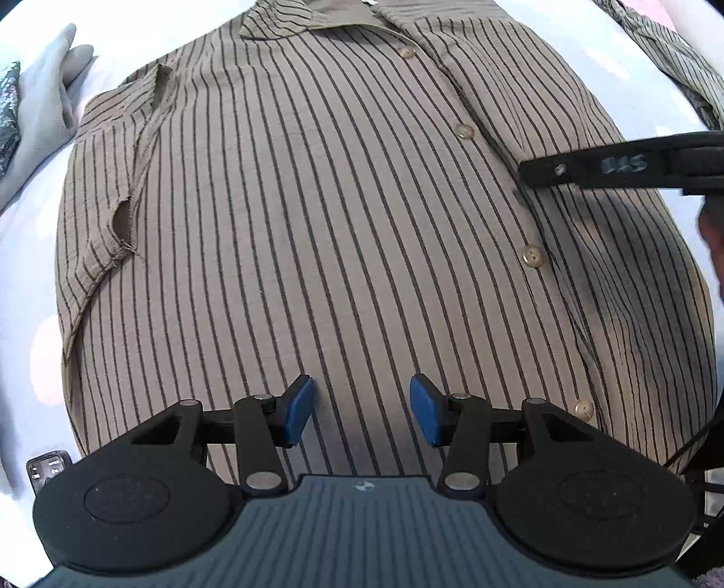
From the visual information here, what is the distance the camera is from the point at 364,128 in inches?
8.43

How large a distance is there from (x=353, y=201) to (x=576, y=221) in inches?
5.65

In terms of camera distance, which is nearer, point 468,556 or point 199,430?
point 468,556

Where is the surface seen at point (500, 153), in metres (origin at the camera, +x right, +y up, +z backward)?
(0.093, 0.099, -0.204)

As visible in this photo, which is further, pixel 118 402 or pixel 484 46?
pixel 484 46

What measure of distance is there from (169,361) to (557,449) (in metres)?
0.20

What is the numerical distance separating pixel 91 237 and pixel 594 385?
0.36 meters

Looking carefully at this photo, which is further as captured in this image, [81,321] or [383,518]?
[81,321]

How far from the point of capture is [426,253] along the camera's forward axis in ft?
0.61

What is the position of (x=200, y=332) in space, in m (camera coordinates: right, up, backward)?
(-0.097, -0.021, -0.178)

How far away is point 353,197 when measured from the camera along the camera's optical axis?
199mm

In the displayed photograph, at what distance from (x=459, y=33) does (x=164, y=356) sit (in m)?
0.37

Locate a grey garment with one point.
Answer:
(45, 104)

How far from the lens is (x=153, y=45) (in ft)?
0.92

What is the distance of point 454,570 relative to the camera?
0.04m

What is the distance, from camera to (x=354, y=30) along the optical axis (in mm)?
247

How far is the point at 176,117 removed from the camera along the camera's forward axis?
22.4cm

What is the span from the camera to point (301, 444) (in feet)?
0.53
